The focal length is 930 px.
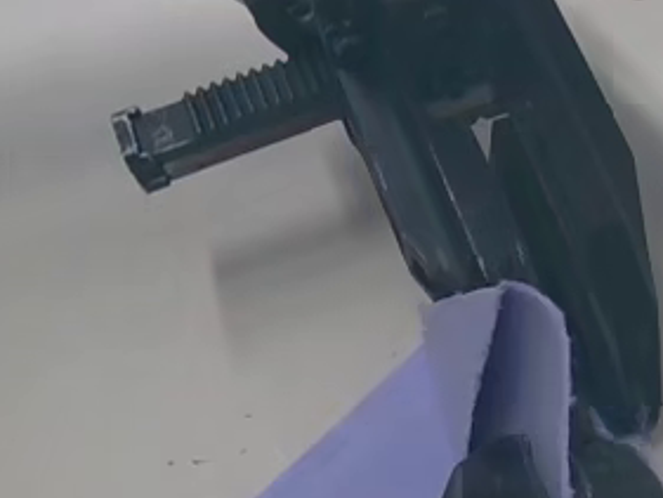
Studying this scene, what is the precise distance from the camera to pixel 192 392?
0.165 metres

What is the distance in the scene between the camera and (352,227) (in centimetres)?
19.1

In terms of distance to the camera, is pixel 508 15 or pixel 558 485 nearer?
pixel 558 485

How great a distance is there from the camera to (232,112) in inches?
6.69

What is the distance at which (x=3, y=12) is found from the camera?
331 millimetres

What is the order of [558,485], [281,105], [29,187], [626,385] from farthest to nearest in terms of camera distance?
1. [29,187]
2. [281,105]
3. [626,385]
4. [558,485]

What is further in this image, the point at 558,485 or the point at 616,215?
the point at 616,215

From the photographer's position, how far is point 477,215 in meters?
0.139

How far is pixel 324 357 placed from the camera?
0.164 m

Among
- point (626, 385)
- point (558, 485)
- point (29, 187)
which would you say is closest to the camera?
point (558, 485)

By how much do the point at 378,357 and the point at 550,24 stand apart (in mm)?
62

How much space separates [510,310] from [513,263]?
0.77 inches

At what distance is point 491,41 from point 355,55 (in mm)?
23

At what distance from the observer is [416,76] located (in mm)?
152

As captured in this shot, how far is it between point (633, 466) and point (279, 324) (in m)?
0.103

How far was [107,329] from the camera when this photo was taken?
0.606ft

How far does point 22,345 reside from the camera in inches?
7.40

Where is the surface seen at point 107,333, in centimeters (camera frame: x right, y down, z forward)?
(-4.2, 1.7, 18.3)

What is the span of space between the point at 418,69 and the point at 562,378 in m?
0.069

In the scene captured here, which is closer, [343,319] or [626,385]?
[626,385]

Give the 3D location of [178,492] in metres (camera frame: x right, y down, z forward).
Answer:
(-0.024, 0.039, 0.148)

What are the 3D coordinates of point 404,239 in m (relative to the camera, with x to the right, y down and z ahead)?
(0.012, -0.001, 0.144)

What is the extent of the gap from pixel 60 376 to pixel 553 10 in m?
0.109
